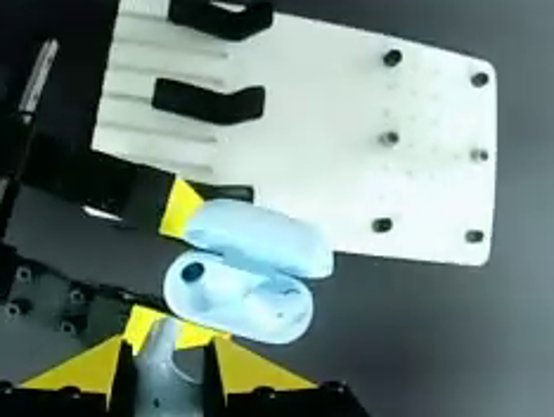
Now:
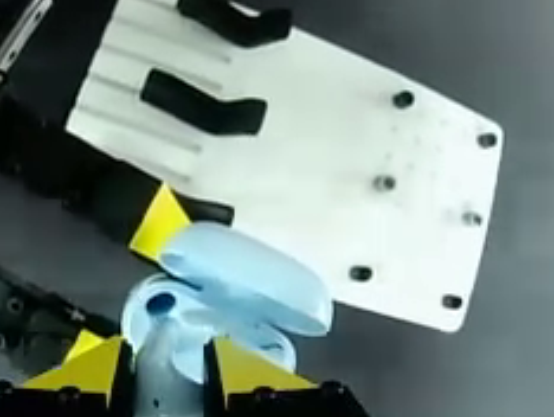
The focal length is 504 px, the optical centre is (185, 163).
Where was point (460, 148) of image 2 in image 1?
[456, 92]
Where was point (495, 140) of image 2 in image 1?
[488, 78]
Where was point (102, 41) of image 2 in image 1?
[109, 62]
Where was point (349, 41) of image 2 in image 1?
[332, 15]
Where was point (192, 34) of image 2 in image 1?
[188, 39]
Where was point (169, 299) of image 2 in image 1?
[198, 267]
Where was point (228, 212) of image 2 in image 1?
[248, 191]
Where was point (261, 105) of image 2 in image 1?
[260, 90]
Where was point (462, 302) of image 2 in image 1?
[485, 235]
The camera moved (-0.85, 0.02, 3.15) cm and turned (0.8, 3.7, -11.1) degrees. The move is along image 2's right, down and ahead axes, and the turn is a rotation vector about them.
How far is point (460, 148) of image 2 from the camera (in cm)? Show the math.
In image 1: (456, 92)
Lens distortion: too large to triangulate
Depth ≈ 32.5 cm
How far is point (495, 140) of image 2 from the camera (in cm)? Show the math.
In image 1: (488, 78)
Lens distortion: too large to triangulate
Depth ≈ 32.0 cm
